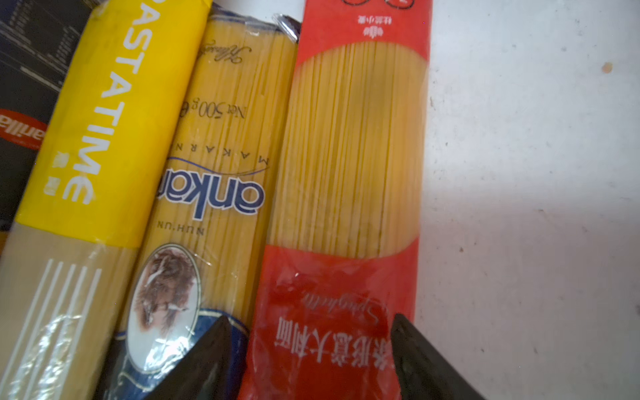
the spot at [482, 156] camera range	141 millimeters
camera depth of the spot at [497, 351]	123 millimeters
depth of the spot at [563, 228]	131 millimeters
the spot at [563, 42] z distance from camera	150 millimeters
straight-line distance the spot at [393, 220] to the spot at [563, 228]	106 millimeters
